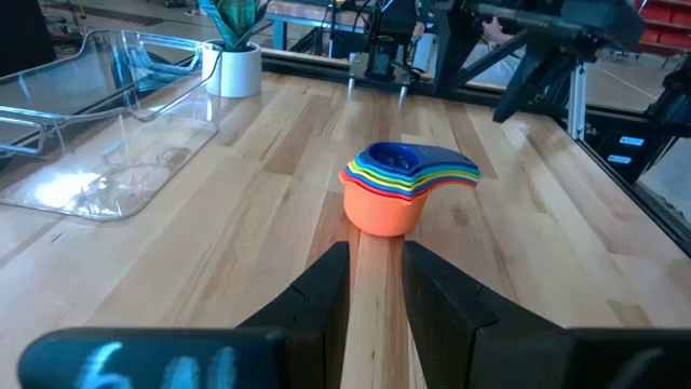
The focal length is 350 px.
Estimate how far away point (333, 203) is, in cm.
38.2
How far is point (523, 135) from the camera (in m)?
0.615
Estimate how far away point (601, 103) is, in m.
0.771
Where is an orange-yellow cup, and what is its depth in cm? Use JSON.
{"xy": [384, 215], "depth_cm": 31.9}
